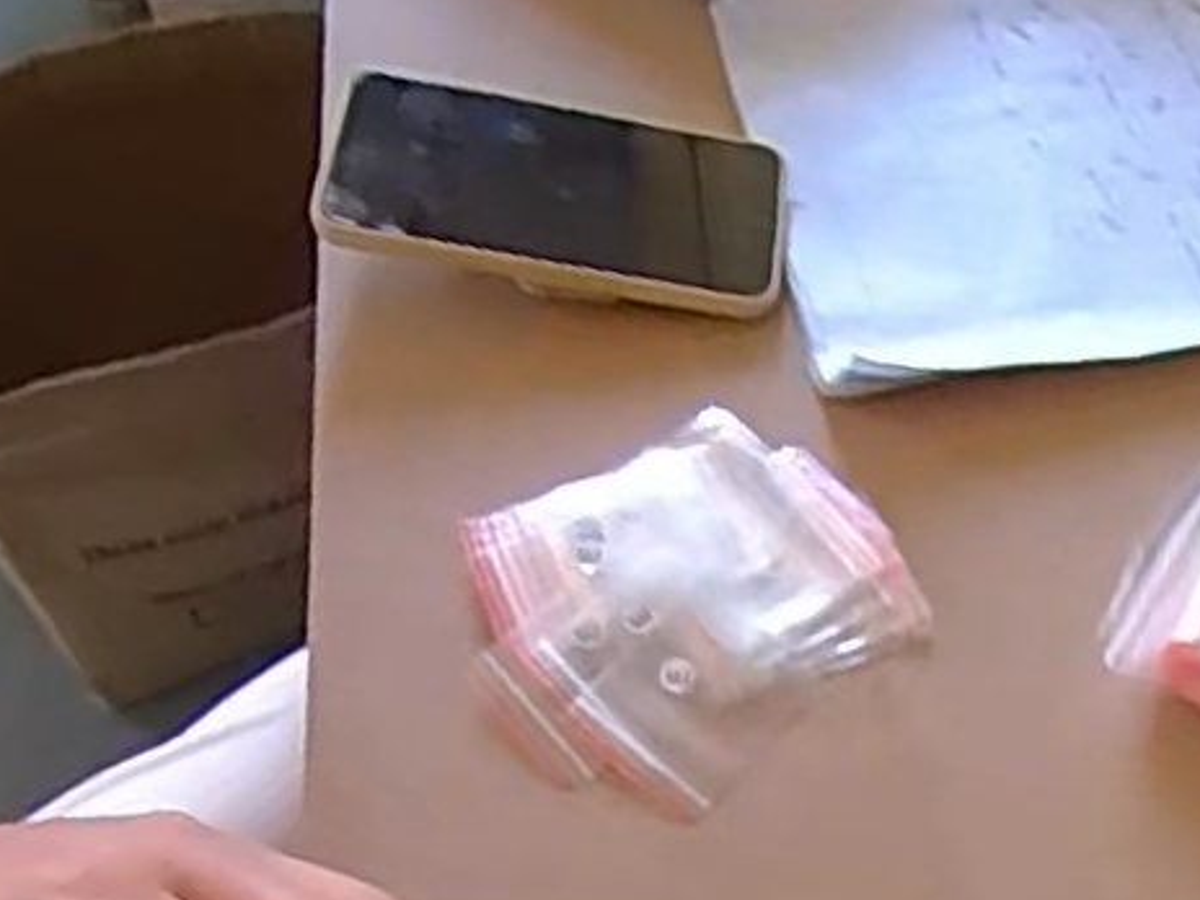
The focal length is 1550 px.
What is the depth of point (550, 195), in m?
0.538
